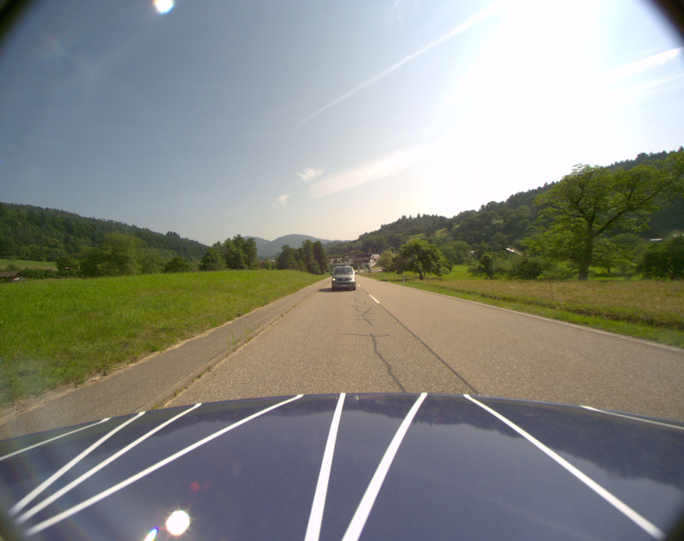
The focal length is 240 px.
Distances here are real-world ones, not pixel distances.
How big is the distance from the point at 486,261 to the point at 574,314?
57.3m

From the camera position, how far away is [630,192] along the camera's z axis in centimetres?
1826

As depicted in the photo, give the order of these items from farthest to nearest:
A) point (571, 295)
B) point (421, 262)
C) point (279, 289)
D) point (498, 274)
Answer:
point (498, 274) → point (421, 262) → point (279, 289) → point (571, 295)

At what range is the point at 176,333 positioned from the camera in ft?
19.0

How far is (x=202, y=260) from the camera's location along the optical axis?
76574 mm

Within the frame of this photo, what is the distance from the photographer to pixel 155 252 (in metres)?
54.5

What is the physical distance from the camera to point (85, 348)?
4.43m

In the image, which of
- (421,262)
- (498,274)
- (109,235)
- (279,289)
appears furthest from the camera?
(109,235)

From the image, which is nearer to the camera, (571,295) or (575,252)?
(571,295)

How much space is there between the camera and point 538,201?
23.7 meters

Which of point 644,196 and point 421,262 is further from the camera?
point 421,262

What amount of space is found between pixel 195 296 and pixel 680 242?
2524 inches

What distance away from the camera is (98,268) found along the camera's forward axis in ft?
233

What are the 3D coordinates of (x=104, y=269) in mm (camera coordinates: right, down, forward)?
(-71976, -1171, 72505)

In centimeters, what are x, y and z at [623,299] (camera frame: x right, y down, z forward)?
(982, 91, 842)

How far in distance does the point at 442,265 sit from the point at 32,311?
1344 inches

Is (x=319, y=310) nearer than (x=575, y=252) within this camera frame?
Yes

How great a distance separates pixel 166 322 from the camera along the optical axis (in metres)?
6.39

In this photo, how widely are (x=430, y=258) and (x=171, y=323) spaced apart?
1206 inches

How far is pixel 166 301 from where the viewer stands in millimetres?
8060

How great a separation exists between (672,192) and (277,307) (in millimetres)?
28900

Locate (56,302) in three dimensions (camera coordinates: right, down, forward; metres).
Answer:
(-7.62, 0.76, 6.39)

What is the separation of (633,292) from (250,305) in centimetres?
1577
